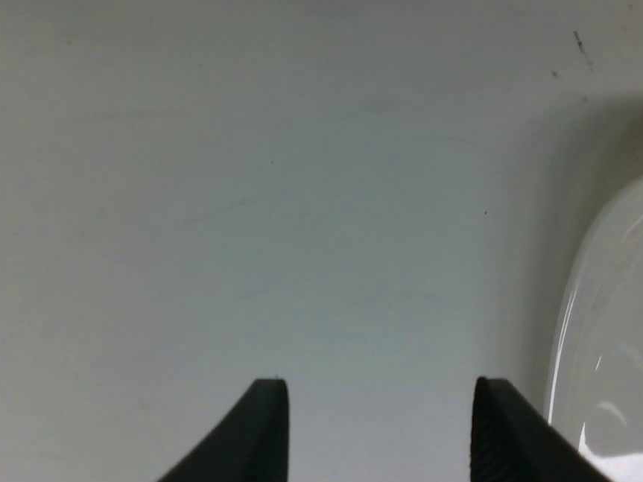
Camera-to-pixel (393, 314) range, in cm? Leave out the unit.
22.6
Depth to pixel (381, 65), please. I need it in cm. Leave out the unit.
21.0
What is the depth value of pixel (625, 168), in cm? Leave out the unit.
23.5
